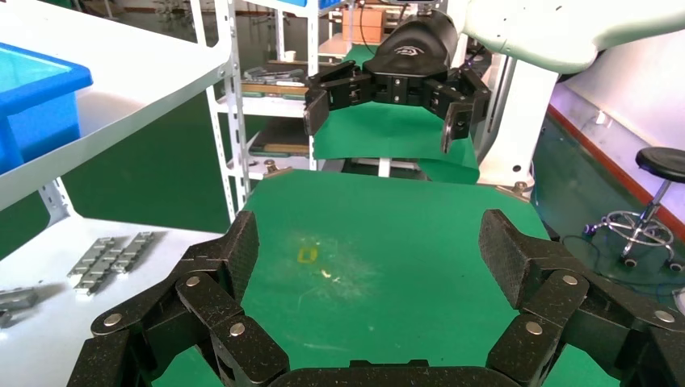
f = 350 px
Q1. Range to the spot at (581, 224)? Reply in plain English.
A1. Around 2.36 metres.

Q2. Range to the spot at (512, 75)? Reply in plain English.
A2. Around 1.80 metres.

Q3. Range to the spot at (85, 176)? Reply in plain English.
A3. Around 2.39 metres.

